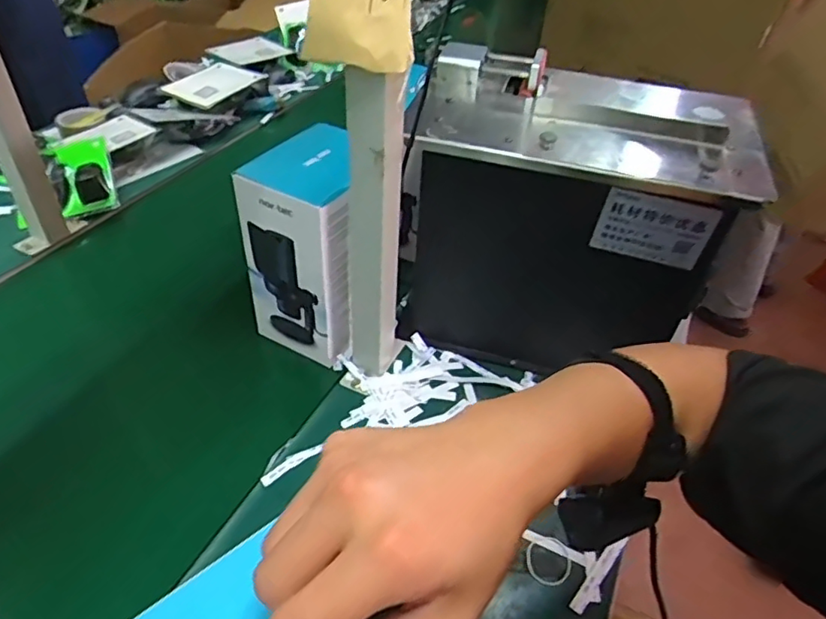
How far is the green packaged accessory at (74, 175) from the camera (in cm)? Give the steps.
Edges: (78, 140), (92, 215)
Physical size ≈ 12.3 cm
Apparent size = √((92 − 78)² + (215 − 140)²) = 76 px
Focal length ≈ 590 px
Distance from the camera = focal length × physical size / apparent size = 590 × 12.3 / 76 = 95.5 cm
